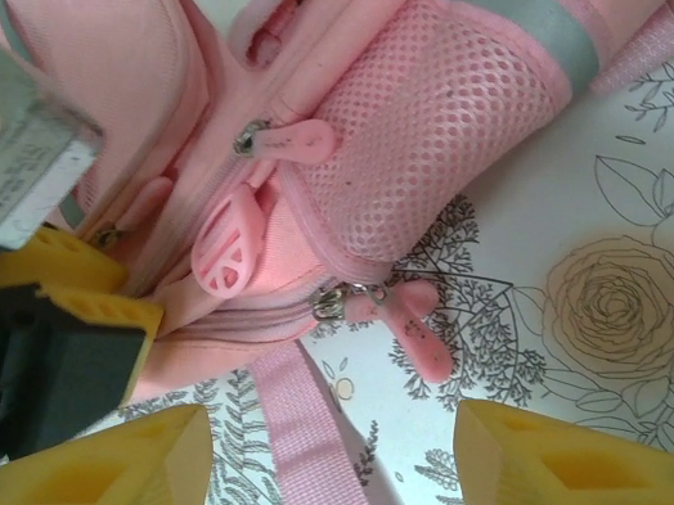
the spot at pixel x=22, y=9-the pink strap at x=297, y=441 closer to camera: pink strap at x=297, y=441
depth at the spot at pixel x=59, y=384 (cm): 15
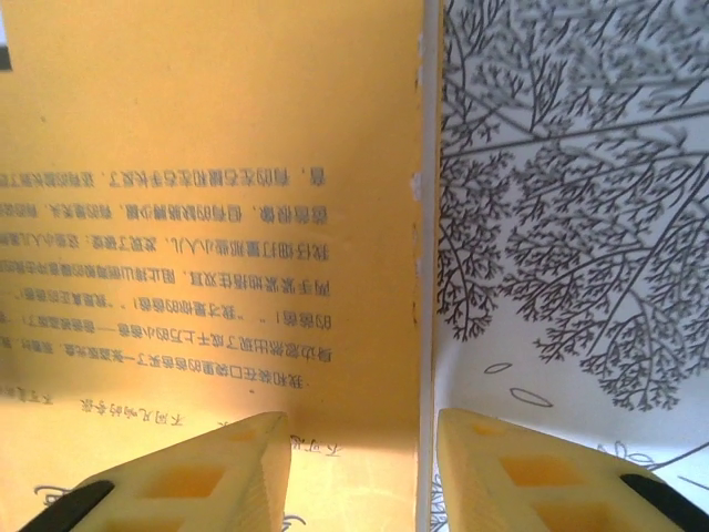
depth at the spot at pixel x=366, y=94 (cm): 8
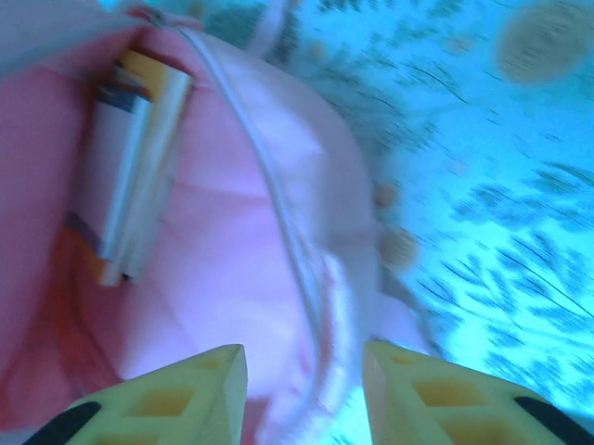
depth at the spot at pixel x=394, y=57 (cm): 25
